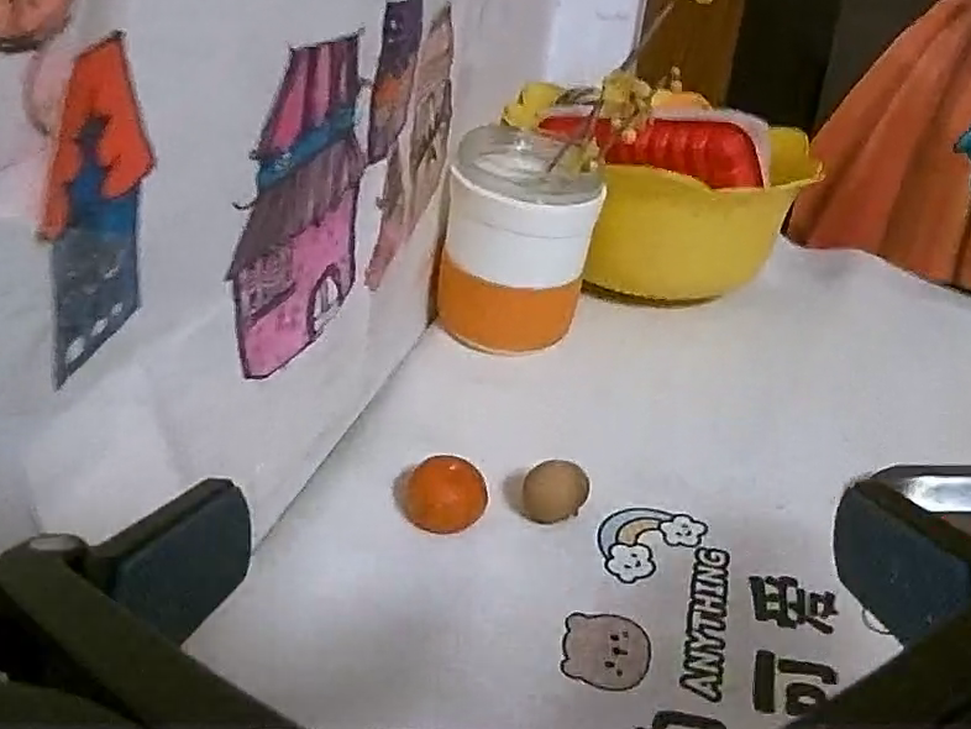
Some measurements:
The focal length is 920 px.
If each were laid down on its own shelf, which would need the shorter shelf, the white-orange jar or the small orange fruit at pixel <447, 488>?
The small orange fruit
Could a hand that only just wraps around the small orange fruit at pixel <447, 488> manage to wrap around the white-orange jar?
No
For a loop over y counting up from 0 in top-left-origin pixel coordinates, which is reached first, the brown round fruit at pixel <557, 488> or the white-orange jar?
The white-orange jar
